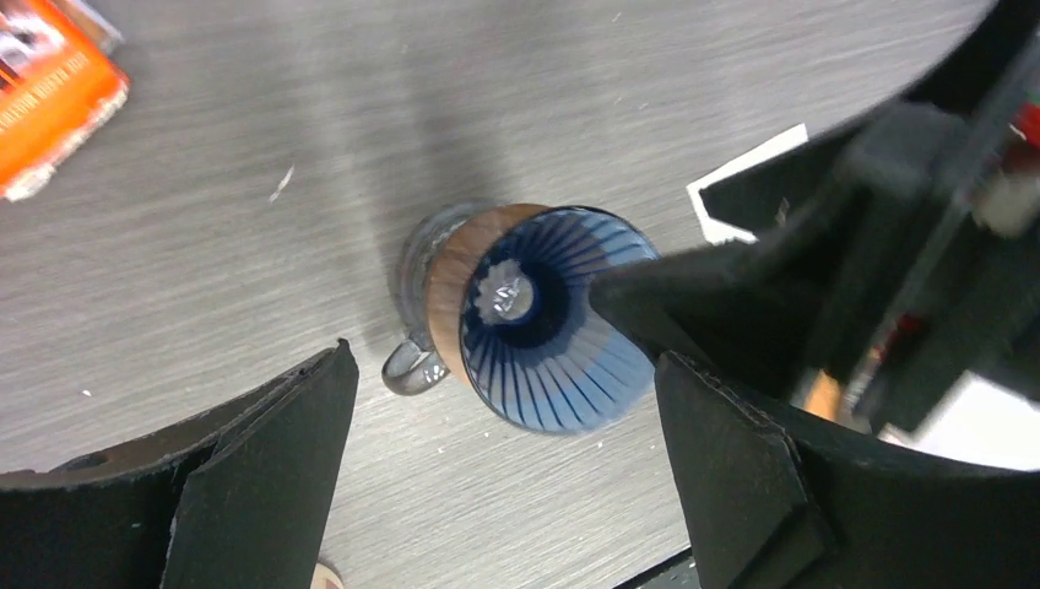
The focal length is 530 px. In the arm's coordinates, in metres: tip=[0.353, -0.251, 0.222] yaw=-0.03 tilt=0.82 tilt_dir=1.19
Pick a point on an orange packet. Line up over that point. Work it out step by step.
Orange packet: pixel (63, 85)
Going straight down, the gripper lands at: (439, 314)
Offset right in the picture ≈ -0.160 m
Offset up in the picture ≈ 0.105 m
Picture right, in the arm's axes = (cos(yaw), sin(yaw)) = (cos(-0.03), sin(-0.03)) = (1.000, -0.030)
Picture up, in the arm's axes = (-sin(yaw), cos(yaw)) = (0.030, 1.000)
Move = offset right * picture right + offset up * picture up = -0.160 * (1.000, -0.030) + 0.105 * (0.030, 1.000) = (-0.157, 0.110) m
New position = tip + move = (0.353, -0.251) + (-0.157, 0.110) = (0.196, -0.141) m
Distance to move = sqrt((-0.157)^2 + 0.110^2) = 0.192 m
Lined up to begin with (within 0.02 m)? 0.192 >= 0.02, so no
